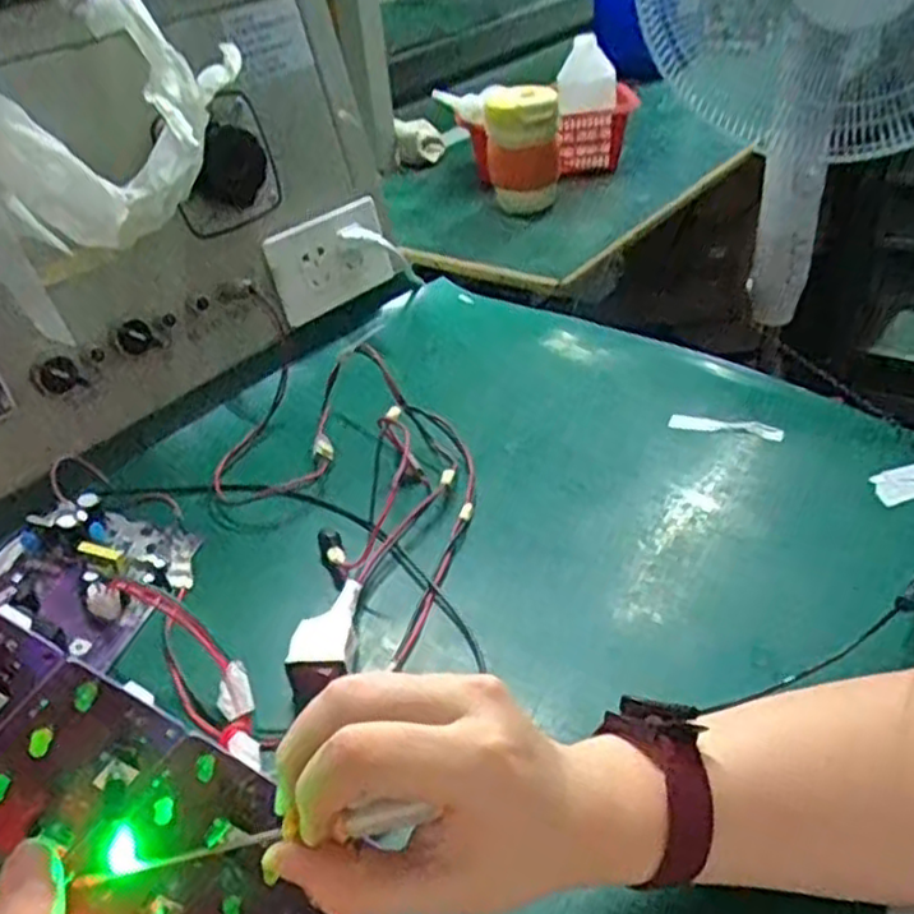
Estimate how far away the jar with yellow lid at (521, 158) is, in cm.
97.8
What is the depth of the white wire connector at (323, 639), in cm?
48.3
